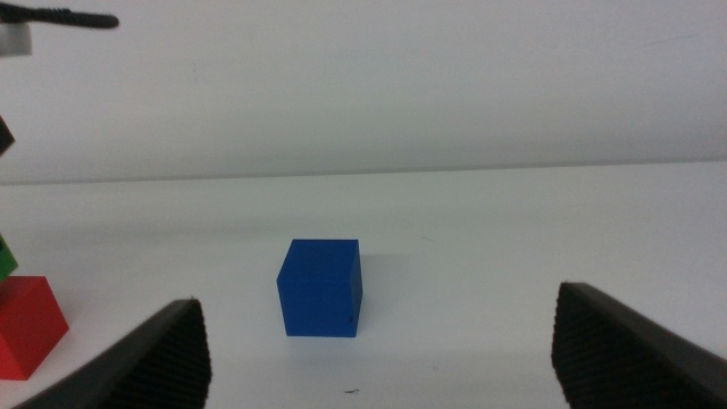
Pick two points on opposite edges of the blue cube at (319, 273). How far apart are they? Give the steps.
Real span ≈ 6.7 cm
Edges: (318, 335), (320, 240)
Span in pixels = √((320 − 318)² + (335 − 240)²) = 95 px
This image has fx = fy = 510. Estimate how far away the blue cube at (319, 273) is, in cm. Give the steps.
Depth = focal length × real span ÷ span in pixels = 510 × 6.7 ÷ 95 = 36.0 cm
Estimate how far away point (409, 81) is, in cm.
60.3
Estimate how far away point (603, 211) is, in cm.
49.7
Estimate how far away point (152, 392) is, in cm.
9.3
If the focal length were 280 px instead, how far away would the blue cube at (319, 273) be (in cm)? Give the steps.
Depth = focal length × real span ÷ span in pixels = 280 × 6.7 ÷ 95 = 19.7 cm
